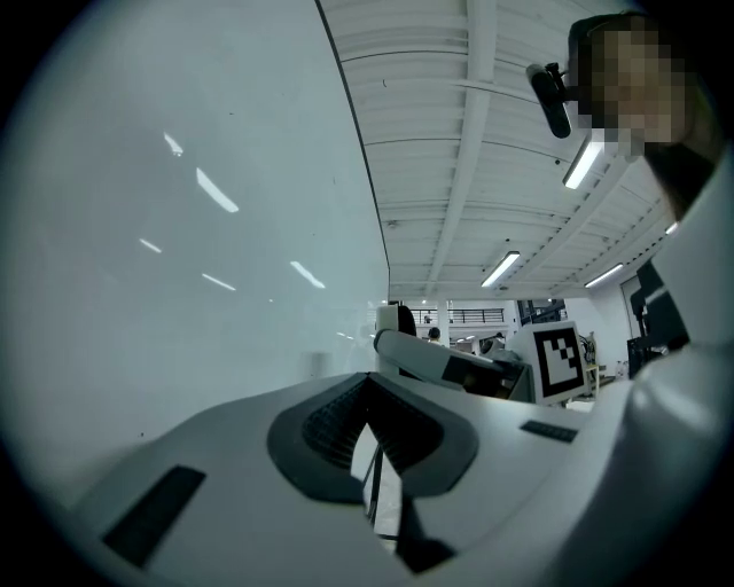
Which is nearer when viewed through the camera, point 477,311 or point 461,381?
point 461,381

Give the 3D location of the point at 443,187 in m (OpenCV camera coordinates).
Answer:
(0.866, -1.200, 1.717)

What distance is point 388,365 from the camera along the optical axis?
0.470ft

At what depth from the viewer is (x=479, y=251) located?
8.650 feet

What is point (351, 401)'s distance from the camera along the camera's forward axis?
3.37 inches

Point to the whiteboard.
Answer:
(173, 287)

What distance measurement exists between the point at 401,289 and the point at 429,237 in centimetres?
157.1

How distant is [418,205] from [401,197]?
24.6 cm

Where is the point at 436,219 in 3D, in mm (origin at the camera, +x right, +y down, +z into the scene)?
(957, -1011, 2218)

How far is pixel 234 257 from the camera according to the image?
122 mm

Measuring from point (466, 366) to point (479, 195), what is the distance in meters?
2.323

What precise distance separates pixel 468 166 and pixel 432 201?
61.8 cm

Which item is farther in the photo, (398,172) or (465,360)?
(398,172)

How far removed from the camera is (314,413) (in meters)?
0.061

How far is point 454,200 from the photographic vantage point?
181.0 centimetres

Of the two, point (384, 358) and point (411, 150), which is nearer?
point (384, 358)

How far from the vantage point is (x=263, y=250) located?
149mm

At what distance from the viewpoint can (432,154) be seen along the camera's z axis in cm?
135.5
